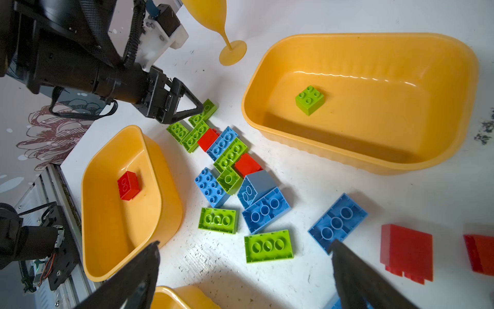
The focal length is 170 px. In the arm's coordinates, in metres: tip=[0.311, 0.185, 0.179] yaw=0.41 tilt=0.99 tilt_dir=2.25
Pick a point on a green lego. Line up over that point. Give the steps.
Green lego: pixel (268, 246)
Where the gripper would land: (289, 247)
Offset right in the picture ≈ -0.029 m
Offset up in the picture ≈ 0.002 m
Picture right, in the arm's axes = (cos(yaw), sin(yaw)) = (cos(0.41), sin(0.41)) = (0.917, 0.399)
Picture up, in the arm's axes = (-sin(yaw), cos(yaw)) = (-0.399, 0.917)
Move = offset right × picture right + offset up × picture up = -0.029 × (0.917, 0.399) + 0.002 × (-0.399, 0.917) = (-0.027, -0.010) m
Target = tip + move = (0.311, 0.185) + (-0.027, -0.010) = (0.284, 0.175) m
Length of the move = √((-0.027)² + (-0.010)²) = 0.029 m
Already lined up (within 0.02 m)? 0.029 ≥ 0.02, so no
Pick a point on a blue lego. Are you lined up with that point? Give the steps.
Blue lego: pixel (337, 222)
Where the gripper would land: (289, 247)
Offset right in the picture ≈ 0.061 m
Offset up in the picture ≈ 0.026 m
Picture right, in the arm's axes = (cos(yaw), sin(yaw)) = (cos(0.41), sin(0.41)) = (0.917, 0.399)
Picture up, in the arm's axes = (-sin(yaw), cos(yaw)) = (-0.399, 0.917)
Move = offset right × picture right + offset up × picture up = 0.061 × (0.917, 0.399) + 0.026 × (-0.399, 0.917) = (0.046, 0.048) m
Target = tip + move = (0.311, 0.185) + (0.046, 0.048) = (0.357, 0.233) m
Length of the move = √(0.046² + 0.048²) = 0.066 m
Lined up (within 0.02 m)? 0.066 ≥ 0.02, so no
